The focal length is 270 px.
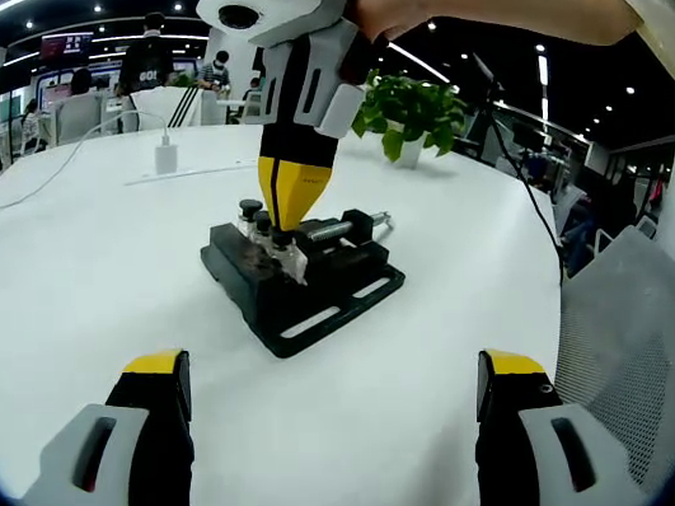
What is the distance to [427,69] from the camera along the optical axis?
4428 mm

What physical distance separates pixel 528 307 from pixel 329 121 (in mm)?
295

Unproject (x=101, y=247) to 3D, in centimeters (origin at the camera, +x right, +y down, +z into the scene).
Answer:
(-24.1, -0.2, 19.6)

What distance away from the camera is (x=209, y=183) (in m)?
0.39

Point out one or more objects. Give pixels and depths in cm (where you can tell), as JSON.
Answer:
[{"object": "vise", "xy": [305, 281], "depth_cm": 18.6}, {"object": "grey mesh chair", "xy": [645, 350]}, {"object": "white charger", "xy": [164, 155], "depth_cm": 36.1}, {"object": "potted plant", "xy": [411, 109], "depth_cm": 63.6}]

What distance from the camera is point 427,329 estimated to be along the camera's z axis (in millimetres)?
205

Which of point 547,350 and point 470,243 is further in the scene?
point 470,243

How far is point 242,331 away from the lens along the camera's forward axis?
16.9cm

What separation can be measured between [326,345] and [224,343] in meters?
0.07

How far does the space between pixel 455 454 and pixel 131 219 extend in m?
0.38

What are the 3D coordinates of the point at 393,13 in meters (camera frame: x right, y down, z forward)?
(0.033, -0.133, 0.104)

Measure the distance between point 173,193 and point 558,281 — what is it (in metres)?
0.61

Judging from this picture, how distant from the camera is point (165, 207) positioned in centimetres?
29.1

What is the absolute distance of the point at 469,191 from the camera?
0.71 m

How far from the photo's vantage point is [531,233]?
0.51m

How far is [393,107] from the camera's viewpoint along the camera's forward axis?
651 millimetres

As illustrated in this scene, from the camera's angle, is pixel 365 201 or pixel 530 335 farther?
pixel 365 201

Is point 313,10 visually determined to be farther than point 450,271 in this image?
No
